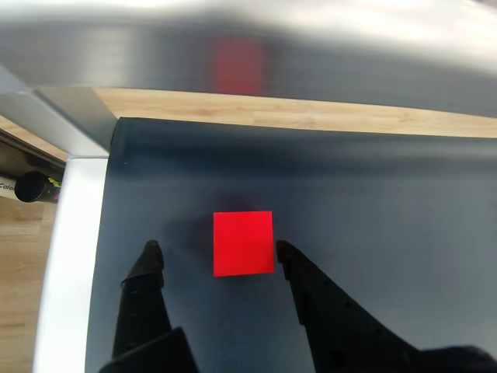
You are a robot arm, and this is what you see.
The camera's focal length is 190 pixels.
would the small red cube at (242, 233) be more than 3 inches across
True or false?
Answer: false
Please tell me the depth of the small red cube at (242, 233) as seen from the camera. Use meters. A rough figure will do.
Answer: roughly 0.10 meters
